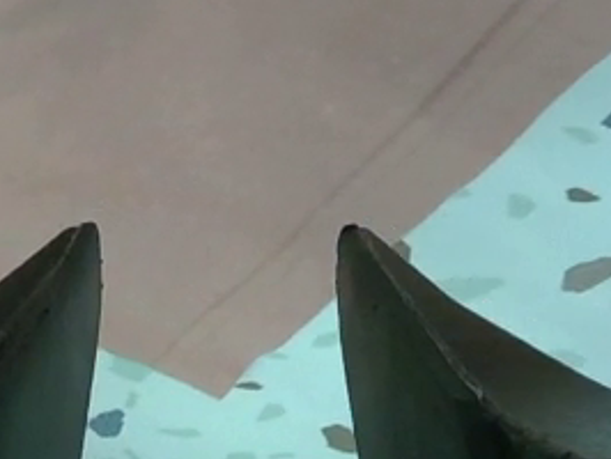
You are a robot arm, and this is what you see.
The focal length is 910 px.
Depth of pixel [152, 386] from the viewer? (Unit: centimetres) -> 31.5 cm
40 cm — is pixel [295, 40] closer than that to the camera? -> yes
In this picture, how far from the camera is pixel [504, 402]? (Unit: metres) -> 0.081 m
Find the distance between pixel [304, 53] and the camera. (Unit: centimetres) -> 20.5 cm
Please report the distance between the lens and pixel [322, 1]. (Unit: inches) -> 7.7 in
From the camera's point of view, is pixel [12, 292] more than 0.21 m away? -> no
